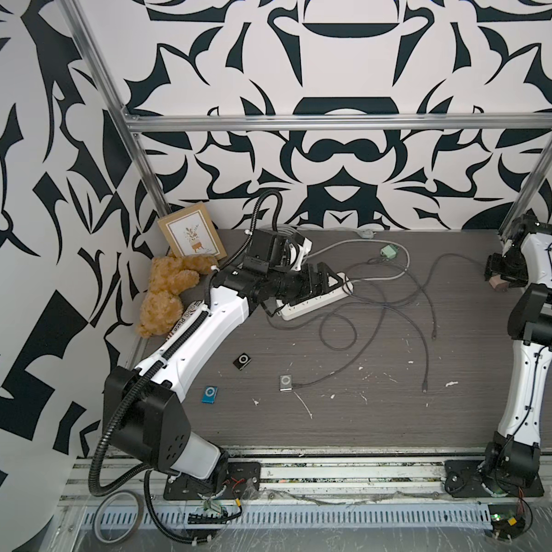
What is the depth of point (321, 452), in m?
0.81
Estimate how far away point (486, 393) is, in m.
0.88
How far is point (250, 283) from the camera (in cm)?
56.9
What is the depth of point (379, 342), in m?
0.97
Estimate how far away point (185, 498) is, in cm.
72.8
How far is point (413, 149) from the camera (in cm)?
102.7
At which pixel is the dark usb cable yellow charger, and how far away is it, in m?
(388, 305), 1.030 m
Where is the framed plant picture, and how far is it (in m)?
(190, 231), 1.070 m
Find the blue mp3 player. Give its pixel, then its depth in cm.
(209, 393), 86.5 cm
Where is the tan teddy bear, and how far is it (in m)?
(170, 276), 0.990 m
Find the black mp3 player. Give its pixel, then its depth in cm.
(243, 360), 92.1 cm
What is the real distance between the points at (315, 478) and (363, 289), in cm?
52.4
